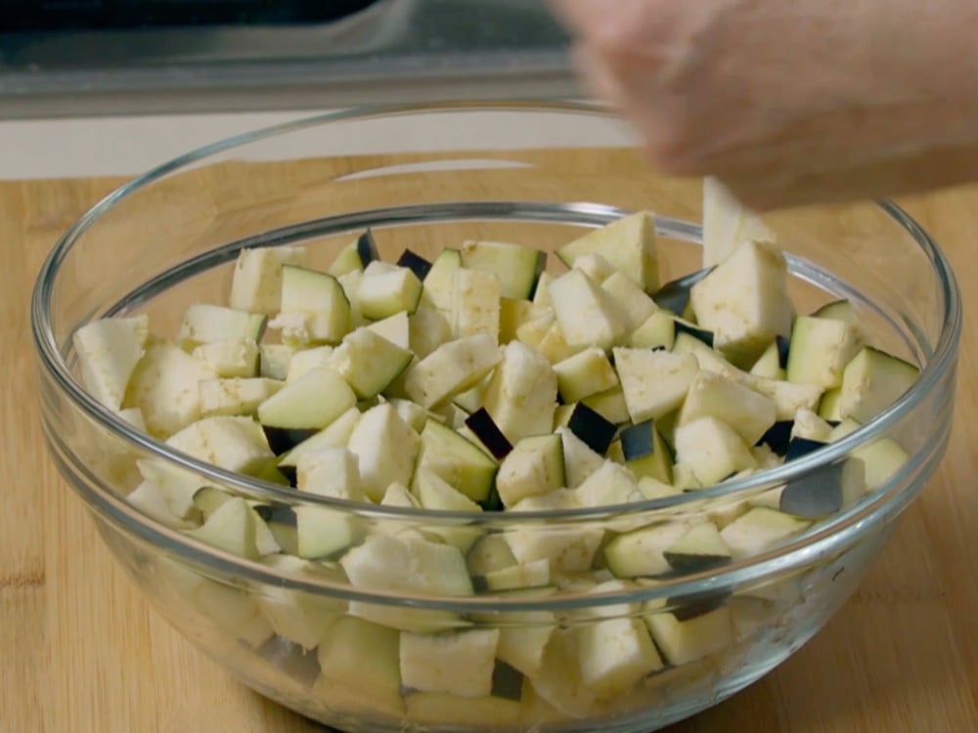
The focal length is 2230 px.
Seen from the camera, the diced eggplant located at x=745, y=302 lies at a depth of 0.641 m.
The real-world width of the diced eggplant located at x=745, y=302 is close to 0.030 m.
